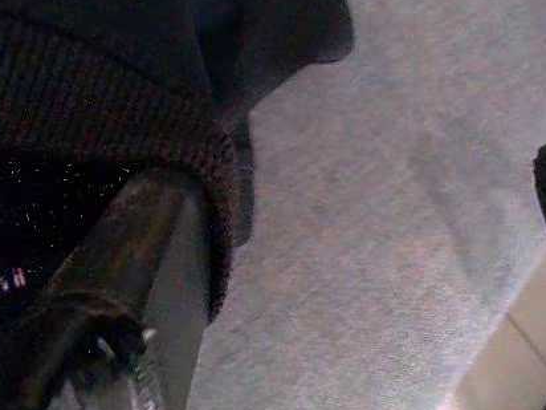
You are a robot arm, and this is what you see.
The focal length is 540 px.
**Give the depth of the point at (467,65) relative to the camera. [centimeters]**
20.9

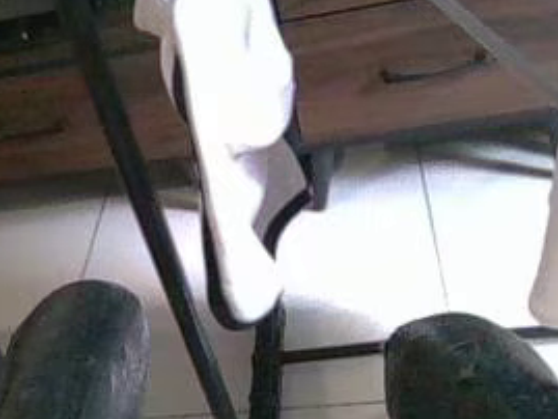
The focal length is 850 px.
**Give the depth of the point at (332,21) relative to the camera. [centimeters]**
111.0

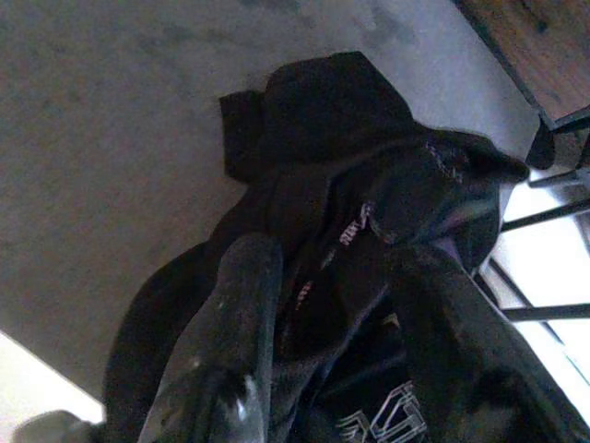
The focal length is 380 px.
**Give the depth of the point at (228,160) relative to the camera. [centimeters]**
22.8

